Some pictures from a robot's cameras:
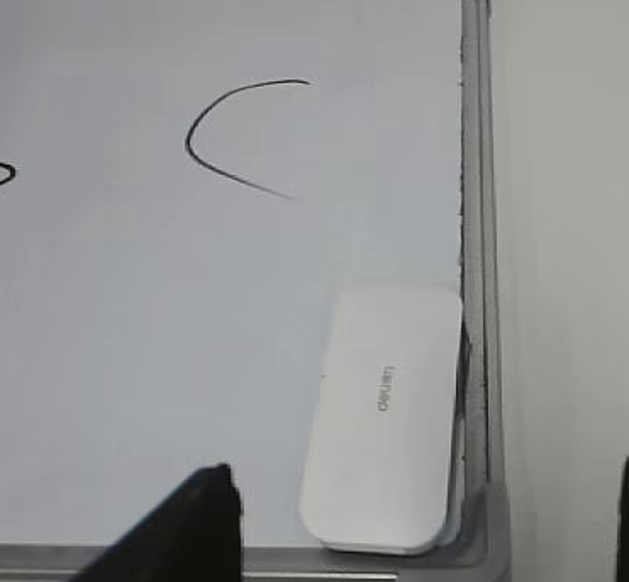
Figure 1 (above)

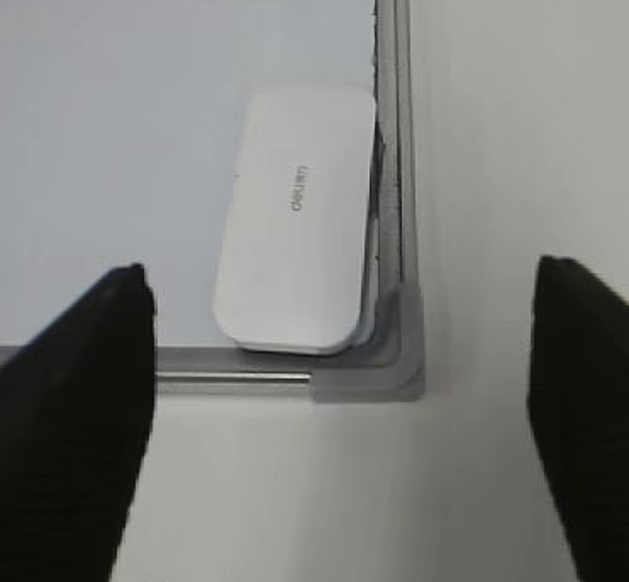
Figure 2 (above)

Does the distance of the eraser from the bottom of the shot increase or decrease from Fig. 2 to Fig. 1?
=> decrease
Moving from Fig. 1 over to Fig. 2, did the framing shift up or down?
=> down
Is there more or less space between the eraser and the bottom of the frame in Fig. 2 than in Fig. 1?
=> more
